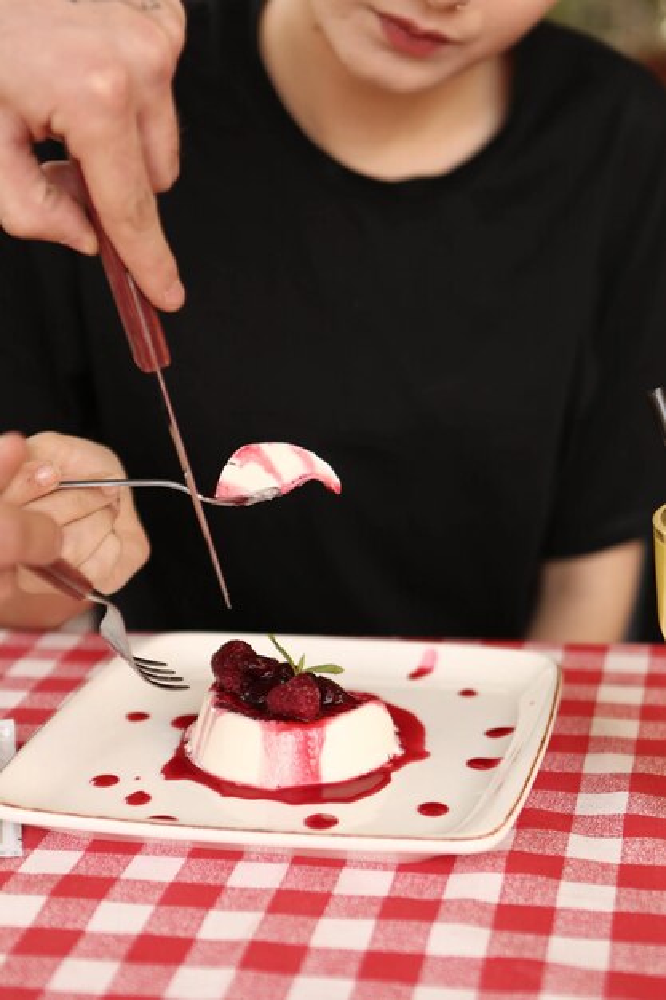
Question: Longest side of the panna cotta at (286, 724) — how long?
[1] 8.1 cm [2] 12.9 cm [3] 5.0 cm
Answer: 1

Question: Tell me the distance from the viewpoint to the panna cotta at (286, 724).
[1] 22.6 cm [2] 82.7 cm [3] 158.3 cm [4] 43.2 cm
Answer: 2

